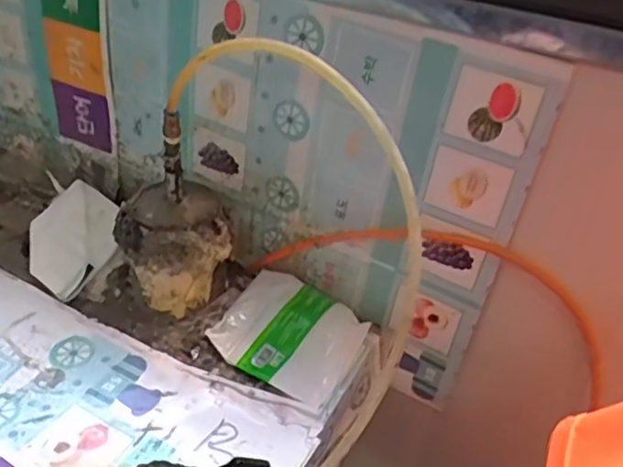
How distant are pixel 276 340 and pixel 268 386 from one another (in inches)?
2.07

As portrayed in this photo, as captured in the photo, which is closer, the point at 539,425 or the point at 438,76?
the point at 438,76

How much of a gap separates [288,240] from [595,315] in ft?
1.036

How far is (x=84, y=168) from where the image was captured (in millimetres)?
783

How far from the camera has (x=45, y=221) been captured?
2.272 feet

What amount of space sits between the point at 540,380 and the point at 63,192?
1.822ft

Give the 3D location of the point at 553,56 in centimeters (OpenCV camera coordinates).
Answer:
(18.7, -13.7, 48.4)

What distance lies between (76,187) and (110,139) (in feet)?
0.224

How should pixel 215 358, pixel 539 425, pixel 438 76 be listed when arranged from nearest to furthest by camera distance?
1. pixel 438 76
2. pixel 215 358
3. pixel 539 425

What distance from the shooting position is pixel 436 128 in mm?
527

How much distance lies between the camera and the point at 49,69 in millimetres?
738

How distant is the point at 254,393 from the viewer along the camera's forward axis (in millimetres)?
568

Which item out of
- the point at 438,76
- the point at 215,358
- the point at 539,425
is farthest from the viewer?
the point at 539,425

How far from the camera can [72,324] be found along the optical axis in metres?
0.622

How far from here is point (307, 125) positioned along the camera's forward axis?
602 mm

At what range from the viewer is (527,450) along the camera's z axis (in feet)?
2.223

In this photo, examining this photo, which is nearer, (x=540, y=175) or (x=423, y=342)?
(x=540, y=175)

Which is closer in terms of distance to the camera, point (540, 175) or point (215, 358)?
point (540, 175)

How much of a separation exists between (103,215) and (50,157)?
16.4 centimetres

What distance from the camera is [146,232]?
57.6cm

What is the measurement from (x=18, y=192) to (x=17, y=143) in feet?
0.217

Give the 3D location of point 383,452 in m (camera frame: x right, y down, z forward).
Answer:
(0.084, 0.256, 0.731)

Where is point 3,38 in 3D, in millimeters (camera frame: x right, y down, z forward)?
(-374, -236, 760)
